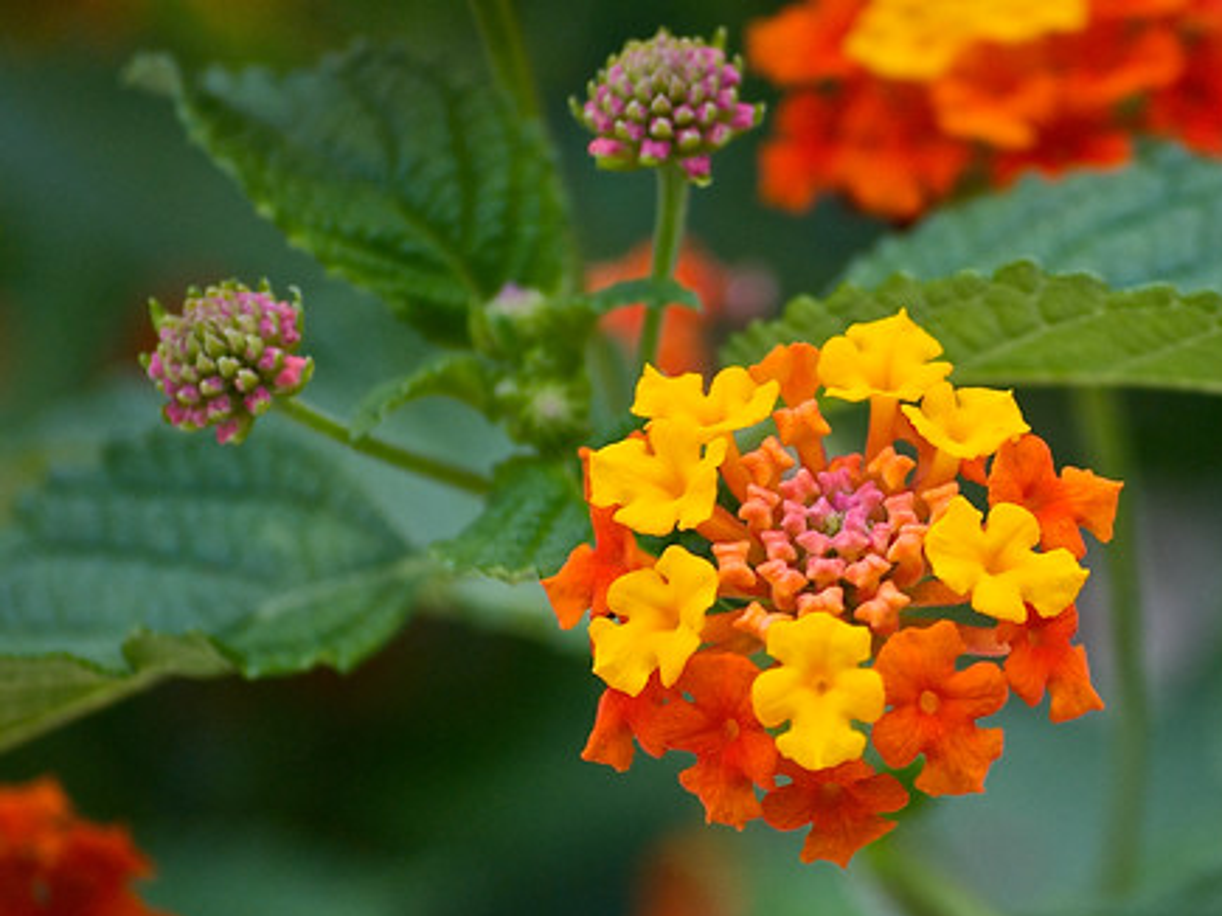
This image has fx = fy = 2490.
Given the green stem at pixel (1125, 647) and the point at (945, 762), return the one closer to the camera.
The point at (945, 762).
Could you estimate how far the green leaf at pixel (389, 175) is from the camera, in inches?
7.6 inches.
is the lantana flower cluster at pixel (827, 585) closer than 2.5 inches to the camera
Nope.
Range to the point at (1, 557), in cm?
20.1 centimeters.
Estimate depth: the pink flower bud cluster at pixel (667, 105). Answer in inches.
6.5 inches.
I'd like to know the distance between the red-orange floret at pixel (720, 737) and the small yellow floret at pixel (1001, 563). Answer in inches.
0.8 inches.
